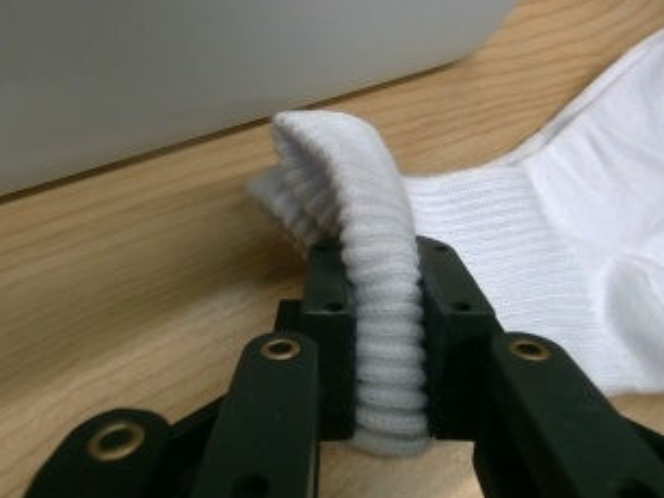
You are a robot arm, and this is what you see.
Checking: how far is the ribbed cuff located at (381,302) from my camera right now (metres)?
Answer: Its depth is about 0.085 m.
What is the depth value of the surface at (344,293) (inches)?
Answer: Its depth is about 3.2 in.
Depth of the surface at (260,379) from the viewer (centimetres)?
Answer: Roughly 6.3 cm from the viewpoint.
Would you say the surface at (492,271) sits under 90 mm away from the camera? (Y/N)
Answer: N
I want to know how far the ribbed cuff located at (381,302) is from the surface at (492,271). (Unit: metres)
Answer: roughly 0.104 m
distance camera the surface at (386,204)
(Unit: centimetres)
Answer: Roughly 9.7 cm from the viewpoint.
